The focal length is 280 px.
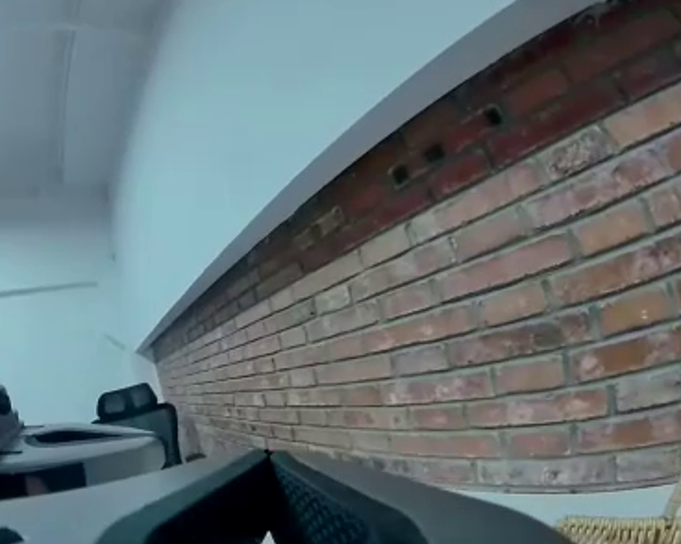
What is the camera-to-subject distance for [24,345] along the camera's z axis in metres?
1.358

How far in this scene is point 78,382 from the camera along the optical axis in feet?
5.245

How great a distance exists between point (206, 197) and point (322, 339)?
0.543 m

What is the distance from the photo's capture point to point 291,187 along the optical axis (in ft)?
1.855

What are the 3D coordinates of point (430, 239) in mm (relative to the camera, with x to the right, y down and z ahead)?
(164, -60, 524)

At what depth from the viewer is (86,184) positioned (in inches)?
81.41

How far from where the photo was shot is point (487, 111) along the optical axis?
1.460ft

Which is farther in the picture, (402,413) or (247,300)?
(247,300)

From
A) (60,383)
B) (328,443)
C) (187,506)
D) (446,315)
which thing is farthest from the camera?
(60,383)

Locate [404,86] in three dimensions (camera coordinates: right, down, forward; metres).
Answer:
(0.103, -0.275, 0.396)

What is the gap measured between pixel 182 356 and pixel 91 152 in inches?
81.17

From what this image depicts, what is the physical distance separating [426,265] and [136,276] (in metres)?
1.736

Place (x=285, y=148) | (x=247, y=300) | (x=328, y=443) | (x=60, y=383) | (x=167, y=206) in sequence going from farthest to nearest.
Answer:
(x=60, y=383) → (x=167, y=206) → (x=247, y=300) → (x=328, y=443) → (x=285, y=148)

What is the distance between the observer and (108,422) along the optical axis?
3.448 ft

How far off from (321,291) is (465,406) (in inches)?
15.96

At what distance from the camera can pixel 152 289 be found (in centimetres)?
124.1

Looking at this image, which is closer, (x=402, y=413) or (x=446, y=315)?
(x=446, y=315)

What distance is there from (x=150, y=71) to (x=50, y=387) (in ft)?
8.207

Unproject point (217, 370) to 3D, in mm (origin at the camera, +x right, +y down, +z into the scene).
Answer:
(-532, 434, 1098)

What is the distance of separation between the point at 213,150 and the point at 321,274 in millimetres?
481

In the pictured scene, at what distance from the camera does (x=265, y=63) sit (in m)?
0.573

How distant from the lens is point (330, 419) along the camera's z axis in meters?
0.680

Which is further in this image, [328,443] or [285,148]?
[328,443]
